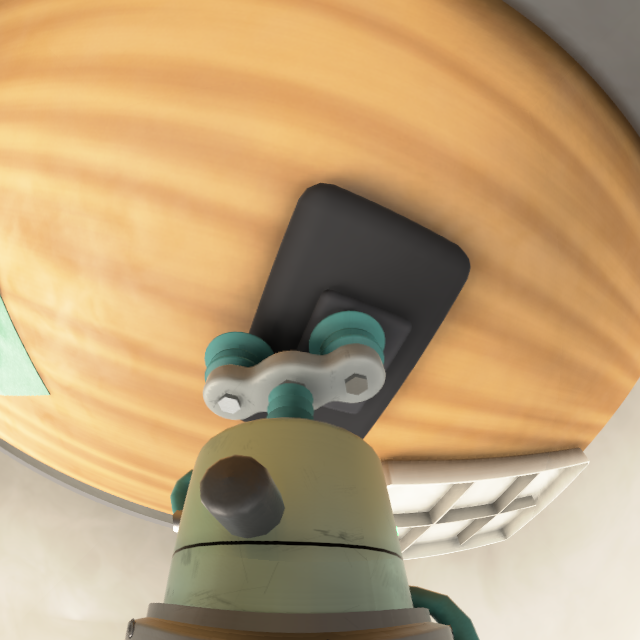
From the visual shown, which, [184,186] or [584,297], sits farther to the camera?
[584,297]

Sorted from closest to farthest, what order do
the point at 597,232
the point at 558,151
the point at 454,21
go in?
1. the point at 454,21
2. the point at 558,151
3. the point at 597,232

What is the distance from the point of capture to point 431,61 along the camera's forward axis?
0.11 m

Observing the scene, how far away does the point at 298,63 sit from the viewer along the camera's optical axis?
0.11 metres

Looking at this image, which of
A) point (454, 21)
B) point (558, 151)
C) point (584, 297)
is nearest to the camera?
point (454, 21)

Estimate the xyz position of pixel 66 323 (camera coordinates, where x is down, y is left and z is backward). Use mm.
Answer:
(2, 172, -160)

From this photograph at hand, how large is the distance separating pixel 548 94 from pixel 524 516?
1.665ft

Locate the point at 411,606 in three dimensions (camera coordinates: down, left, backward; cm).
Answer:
(5.4, -1.7, -3.8)

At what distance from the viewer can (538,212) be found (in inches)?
5.69

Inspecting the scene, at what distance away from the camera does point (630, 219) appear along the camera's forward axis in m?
0.14

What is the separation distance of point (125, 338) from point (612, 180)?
350 mm

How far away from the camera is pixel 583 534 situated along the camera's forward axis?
0.56 meters

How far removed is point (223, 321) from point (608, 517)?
118.1 centimetres

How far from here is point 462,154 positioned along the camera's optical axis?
13.0cm

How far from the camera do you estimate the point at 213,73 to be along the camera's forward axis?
10.6cm

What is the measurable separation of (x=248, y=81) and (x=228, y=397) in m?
0.14

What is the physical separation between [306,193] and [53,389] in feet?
0.83

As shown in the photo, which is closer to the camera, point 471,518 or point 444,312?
point 444,312

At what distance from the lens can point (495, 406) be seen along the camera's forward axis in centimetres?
21.5

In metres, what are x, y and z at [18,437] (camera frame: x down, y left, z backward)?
(0.139, 0.356, -0.220)

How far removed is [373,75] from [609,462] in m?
1.17

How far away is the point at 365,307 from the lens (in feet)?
0.42

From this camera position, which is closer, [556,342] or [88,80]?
[88,80]
